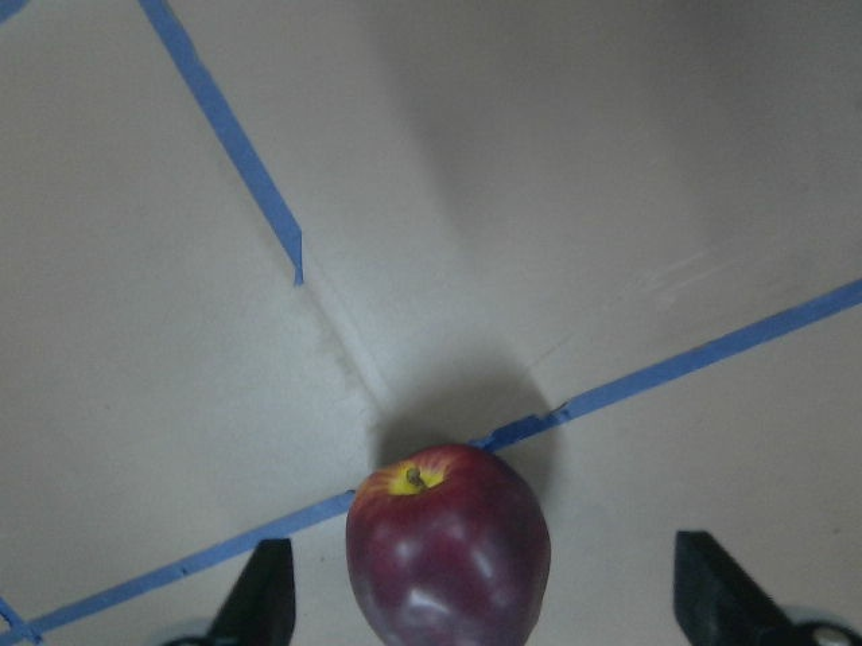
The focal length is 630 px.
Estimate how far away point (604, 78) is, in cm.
20.2
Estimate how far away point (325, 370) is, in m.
0.248
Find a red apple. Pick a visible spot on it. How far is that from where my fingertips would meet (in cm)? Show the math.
Where the fingertips would meet: pixel (480, 550), depth ≈ 16.0 cm
Red apple: pixel (447, 530), depth ≈ 20.6 cm
Forward = object depth - fingertip depth = 20.6 - 16.0 = 4.6 cm
Right of the fingertips ≈ -0.7 cm
Down from the fingertips ≈ 1.0 cm
Total distance = sqrt(forward^2 + right^2 + down^2) = sqrt(4.6^2 + (-0.7)^2 + 1.0^2) = 4.8 cm
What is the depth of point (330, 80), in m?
0.206
